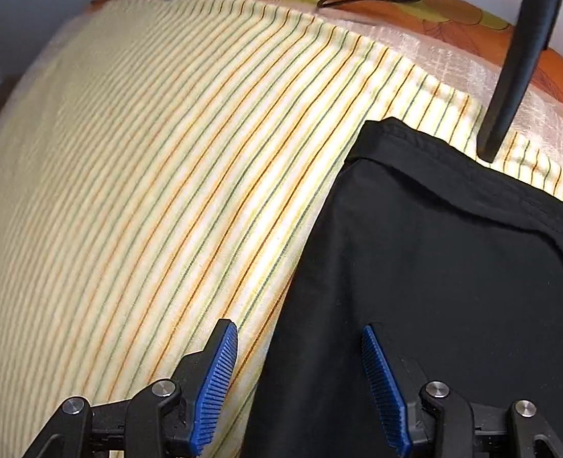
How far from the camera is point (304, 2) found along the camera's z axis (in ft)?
0.57

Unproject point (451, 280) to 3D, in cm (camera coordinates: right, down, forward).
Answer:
(7.6, 2.2, 12.6)

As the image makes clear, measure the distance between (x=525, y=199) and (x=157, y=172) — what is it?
197mm

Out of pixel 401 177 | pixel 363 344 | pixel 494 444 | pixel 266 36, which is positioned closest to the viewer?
pixel 494 444

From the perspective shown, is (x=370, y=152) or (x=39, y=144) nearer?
(x=370, y=152)

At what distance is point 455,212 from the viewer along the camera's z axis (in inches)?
5.30

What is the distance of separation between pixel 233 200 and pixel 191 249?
0.100 ft

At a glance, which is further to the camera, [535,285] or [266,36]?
[266,36]

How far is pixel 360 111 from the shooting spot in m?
0.15

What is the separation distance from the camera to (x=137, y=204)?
158mm

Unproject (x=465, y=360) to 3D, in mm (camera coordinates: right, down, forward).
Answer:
(82, 57, 114)

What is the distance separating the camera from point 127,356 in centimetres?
13.6

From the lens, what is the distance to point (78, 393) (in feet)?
0.44

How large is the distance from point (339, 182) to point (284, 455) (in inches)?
4.63

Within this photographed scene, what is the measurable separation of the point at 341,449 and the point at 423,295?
0.07 metres

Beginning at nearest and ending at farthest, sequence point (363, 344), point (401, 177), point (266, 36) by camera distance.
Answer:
1. point (363, 344)
2. point (401, 177)
3. point (266, 36)

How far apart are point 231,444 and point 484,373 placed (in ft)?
0.40

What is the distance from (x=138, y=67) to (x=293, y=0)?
0.367ft

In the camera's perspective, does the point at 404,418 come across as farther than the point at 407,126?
No

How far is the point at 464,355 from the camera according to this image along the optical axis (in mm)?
115

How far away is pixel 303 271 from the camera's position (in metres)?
0.13

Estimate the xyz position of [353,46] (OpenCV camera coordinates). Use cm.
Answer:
(4.0, -10.7, 15.9)

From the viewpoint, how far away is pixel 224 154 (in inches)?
6.11
